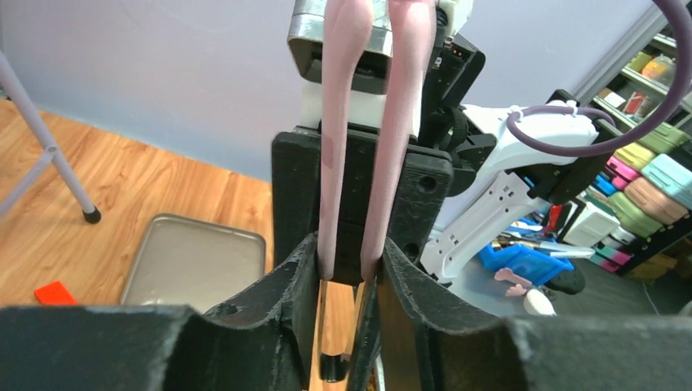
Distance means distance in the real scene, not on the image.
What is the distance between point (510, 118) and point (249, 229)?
47.1cm

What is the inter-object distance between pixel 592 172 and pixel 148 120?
0.760 meters

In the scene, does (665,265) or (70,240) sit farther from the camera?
(665,265)

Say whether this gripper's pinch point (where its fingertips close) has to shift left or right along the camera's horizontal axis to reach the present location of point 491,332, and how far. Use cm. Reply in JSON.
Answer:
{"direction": "right", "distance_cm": 1.6}

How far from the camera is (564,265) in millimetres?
917

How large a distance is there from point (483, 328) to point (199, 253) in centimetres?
57.7

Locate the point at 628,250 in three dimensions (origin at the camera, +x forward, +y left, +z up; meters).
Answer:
(3.535, -2.798, -0.523)

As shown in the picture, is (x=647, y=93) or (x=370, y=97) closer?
(x=370, y=97)

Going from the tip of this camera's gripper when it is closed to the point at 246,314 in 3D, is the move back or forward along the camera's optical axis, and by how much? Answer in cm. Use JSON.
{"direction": "back", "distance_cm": 7.9}

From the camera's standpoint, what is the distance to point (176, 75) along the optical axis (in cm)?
64.7

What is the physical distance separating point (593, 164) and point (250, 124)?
1.955 ft

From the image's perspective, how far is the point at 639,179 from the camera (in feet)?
11.142

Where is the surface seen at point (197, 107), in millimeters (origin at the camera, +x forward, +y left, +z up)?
(691, 304, 181)

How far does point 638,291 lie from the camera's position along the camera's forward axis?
11.599 feet

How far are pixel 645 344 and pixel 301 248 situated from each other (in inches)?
3.93

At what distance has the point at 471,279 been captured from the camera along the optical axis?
85.7cm

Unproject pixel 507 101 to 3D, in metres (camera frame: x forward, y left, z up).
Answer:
(0.694, -0.306, 0.193)

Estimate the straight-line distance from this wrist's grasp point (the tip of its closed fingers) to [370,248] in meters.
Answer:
0.027

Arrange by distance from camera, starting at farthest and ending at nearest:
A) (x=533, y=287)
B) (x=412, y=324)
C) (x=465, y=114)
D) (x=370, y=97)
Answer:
1. (x=533, y=287)
2. (x=465, y=114)
3. (x=370, y=97)
4. (x=412, y=324)

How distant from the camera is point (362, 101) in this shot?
0.531 feet

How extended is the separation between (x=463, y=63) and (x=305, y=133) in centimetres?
11.9

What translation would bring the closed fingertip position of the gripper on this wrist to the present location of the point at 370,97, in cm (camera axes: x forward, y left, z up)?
(1.1, -1.0, 6.4)

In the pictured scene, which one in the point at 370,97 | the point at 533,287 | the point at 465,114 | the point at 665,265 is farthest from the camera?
the point at 665,265

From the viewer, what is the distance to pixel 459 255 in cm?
54.1

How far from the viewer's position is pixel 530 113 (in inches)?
14.57

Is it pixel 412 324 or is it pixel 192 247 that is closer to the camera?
pixel 412 324

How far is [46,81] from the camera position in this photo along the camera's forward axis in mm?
634
